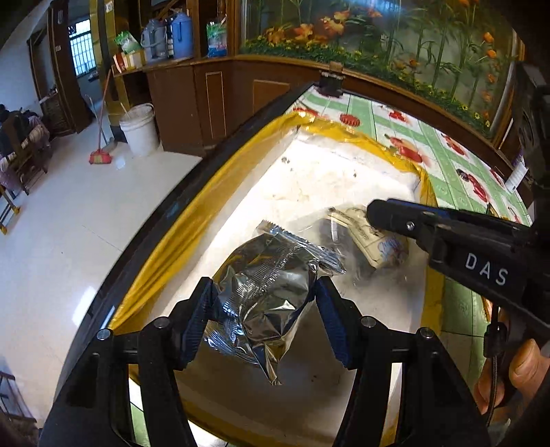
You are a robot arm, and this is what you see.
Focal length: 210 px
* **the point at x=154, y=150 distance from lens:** 60.0 inches
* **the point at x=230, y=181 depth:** 6.4 inches
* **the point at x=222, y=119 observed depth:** 50.9 inches
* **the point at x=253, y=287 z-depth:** 4.1 inches
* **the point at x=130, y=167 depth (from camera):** 56.0 inches
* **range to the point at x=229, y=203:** 6.8 inches
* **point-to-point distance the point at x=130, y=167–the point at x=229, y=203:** 66.9 inches
